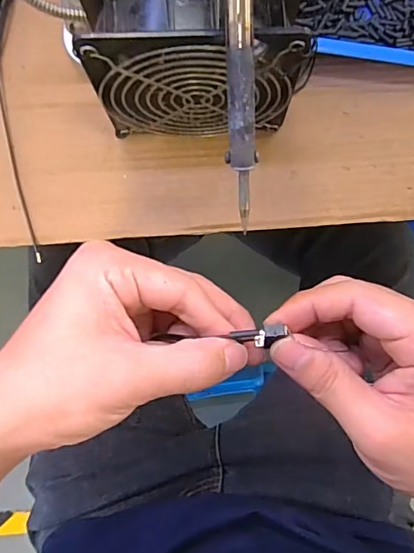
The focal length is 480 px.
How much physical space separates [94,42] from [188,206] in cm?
12.8

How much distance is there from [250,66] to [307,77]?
0.152 m

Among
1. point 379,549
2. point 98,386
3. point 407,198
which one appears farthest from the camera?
point 379,549

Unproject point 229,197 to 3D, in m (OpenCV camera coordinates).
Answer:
(0.016, -0.057, 0.334)

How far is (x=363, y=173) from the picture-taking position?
0.340 metres

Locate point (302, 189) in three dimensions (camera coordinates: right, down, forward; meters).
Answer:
(0.070, -0.064, 0.339)

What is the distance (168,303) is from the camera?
0.768 feet

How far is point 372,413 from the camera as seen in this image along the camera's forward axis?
0.218m

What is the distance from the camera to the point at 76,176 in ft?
1.122

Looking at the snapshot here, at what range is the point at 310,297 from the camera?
23.2 cm

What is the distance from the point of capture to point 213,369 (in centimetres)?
22.4

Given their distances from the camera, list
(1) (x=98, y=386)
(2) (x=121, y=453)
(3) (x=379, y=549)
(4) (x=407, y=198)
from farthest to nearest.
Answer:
(2) (x=121, y=453)
(3) (x=379, y=549)
(4) (x=407, y=198)
(1) (x=98, y=386)

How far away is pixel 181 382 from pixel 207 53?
0.536 feet

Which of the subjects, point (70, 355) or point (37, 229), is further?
point (37, 229)

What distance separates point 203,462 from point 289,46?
1.256ft

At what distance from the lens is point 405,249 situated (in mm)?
596

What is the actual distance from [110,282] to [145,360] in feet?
0.130

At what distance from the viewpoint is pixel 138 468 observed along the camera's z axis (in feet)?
1.553

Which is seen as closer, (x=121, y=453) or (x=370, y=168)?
(x=370, y=168)

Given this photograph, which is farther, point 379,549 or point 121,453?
point 121,453

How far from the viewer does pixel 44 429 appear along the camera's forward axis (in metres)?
0.207

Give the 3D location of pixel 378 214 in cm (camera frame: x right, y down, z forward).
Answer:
(12.5, -4.6, 33.7)
